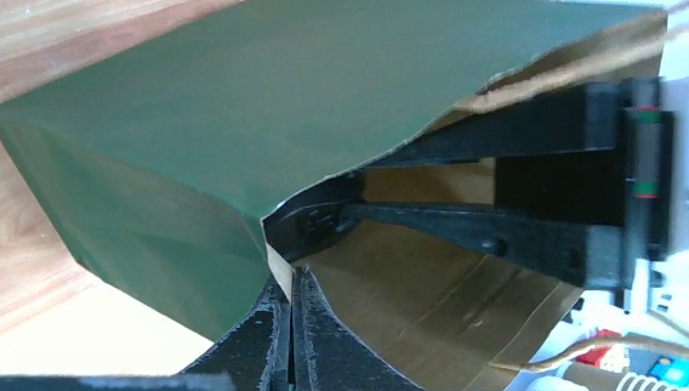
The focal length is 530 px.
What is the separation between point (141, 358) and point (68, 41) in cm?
23.1

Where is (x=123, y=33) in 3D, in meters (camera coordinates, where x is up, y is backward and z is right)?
(0.111, -0.351, -0.152)

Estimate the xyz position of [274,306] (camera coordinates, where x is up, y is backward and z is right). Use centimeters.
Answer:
(-2.3, -10.9, -1.5)

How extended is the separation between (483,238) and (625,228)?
53mm

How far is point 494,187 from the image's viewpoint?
257mm

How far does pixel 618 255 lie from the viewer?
182mm

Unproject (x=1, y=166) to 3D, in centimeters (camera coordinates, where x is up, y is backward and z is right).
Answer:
(1.8, -30.8, -21.4)

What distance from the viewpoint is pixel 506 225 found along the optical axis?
0.688ft

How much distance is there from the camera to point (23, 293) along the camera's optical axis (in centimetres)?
32.2

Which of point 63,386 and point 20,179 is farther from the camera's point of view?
point 20,179

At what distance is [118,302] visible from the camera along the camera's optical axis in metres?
0.366

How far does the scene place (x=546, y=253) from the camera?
196 mm

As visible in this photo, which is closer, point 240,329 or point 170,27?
point 240,329

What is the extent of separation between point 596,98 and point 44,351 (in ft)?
1.156

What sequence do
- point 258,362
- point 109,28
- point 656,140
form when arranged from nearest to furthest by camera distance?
point 258,362, point 656,140, point 109,28

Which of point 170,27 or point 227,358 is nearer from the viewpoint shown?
point 227,358

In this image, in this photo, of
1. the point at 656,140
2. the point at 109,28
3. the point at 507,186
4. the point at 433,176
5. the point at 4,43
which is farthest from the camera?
the point at 109,28

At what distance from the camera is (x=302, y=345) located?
90mm

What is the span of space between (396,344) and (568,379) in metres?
0.705

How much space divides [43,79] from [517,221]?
0.294 metres

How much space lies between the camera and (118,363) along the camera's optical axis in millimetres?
369

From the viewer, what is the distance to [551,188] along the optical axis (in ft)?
0.713
